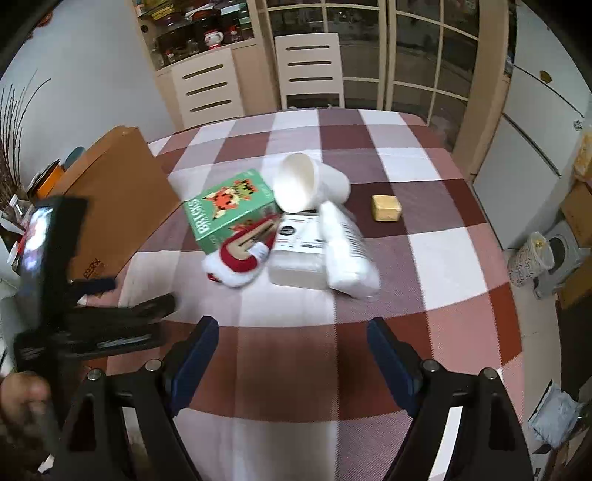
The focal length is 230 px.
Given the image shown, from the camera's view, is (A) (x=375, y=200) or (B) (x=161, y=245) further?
(B) (x=161, y=245)

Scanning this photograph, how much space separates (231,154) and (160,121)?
1.039 m

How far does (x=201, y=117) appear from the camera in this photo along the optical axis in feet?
3.312

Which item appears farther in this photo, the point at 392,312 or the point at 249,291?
the point at 249,291

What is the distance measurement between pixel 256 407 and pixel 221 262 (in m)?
0.159

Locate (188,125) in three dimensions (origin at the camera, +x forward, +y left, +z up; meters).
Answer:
(1.042, 0.577, 0.732)

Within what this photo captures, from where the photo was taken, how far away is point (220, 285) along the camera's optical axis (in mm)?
269

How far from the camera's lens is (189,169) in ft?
1.355

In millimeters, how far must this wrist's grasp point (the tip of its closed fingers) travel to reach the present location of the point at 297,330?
109

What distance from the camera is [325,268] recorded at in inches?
8.71

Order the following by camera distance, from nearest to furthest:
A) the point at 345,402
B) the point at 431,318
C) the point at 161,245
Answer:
the point at 345,402
the point at 431,318
the point at 161,245

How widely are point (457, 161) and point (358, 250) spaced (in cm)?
183.5

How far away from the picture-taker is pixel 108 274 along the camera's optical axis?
0.283 meters

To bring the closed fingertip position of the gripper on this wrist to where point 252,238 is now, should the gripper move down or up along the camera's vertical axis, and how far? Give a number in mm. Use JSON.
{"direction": "up", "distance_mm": 55}

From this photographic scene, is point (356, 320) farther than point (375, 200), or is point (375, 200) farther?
point (375, 200)

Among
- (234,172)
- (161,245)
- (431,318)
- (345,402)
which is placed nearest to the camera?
(345,402)

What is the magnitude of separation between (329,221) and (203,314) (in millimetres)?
178

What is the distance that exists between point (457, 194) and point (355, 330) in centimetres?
29.3

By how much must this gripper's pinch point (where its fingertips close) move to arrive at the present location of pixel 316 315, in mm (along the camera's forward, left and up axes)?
(106, -26, -27)

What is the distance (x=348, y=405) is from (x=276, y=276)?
15.6 cm

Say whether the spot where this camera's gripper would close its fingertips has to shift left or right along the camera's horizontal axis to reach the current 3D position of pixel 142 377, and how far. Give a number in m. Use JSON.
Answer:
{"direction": "left", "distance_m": 0.056}

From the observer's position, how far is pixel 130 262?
1.014 ft

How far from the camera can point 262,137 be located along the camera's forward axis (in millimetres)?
435

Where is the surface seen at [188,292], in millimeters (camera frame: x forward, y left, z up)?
(269, 131, -48)

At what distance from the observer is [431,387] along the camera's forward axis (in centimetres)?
5.9

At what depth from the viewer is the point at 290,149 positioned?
39.8 centimetres

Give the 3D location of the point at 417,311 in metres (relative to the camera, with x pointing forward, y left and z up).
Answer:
(0.221, -0.141, -0.063)
